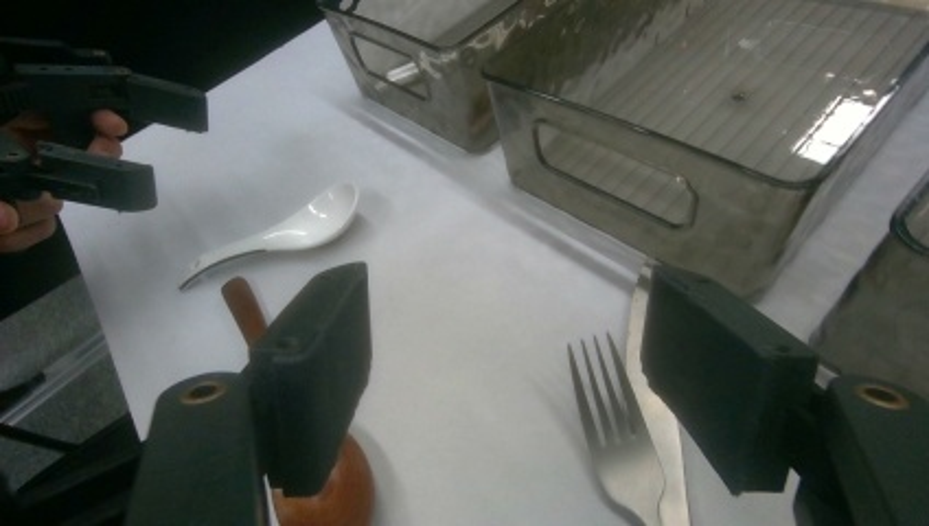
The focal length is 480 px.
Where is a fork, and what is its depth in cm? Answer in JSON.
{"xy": [627, 465], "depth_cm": 17.8}
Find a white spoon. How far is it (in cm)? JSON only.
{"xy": [320, 220], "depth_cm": 29.6}
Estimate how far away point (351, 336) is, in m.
0.085
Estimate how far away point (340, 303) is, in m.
0.081
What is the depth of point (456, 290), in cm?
25.4
